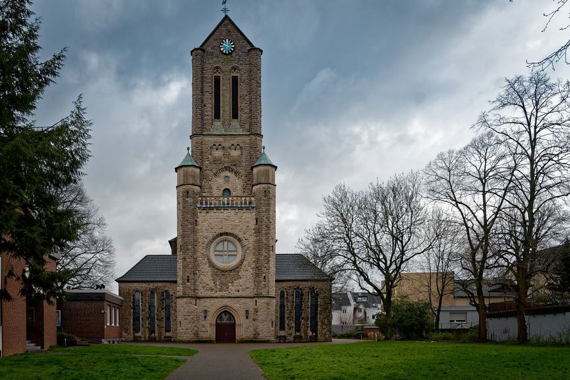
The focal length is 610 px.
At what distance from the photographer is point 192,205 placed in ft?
160

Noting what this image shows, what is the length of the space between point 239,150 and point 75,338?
2103 centimetres

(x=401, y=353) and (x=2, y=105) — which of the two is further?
(x=401, y=353)

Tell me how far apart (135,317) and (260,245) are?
1249cm

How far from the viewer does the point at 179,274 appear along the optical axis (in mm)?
47862

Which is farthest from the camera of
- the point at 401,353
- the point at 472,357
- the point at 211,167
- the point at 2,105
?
the point at 211,167

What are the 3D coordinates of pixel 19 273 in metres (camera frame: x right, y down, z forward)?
(-11.74, 3.69, 27.12)

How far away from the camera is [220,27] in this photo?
2116 inches

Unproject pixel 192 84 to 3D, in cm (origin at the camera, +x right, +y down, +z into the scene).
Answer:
(-787, -906, 5251)

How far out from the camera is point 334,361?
21214 mm

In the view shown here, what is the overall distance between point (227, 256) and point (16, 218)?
32.6 meters

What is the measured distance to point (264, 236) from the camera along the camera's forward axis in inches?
1890

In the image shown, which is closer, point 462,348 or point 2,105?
point 2,105

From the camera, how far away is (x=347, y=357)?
77.0 ft

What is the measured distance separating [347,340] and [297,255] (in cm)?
874

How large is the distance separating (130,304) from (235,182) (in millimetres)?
13372

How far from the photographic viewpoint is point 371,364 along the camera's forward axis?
19.5m

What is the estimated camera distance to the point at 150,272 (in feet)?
172

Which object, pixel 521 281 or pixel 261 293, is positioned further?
pixel 261 293

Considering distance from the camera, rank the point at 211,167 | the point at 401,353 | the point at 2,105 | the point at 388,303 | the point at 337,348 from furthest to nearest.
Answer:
1. the point at 211,167
2. the point at 388,303
3. the point at 337,348
4. the point at 401,353
5. the point at 2,105

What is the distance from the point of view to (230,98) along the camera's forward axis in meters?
52.5

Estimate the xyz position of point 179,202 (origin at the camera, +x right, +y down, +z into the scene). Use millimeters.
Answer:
(-8494, 1032, 49187)

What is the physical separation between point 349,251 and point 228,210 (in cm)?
1188
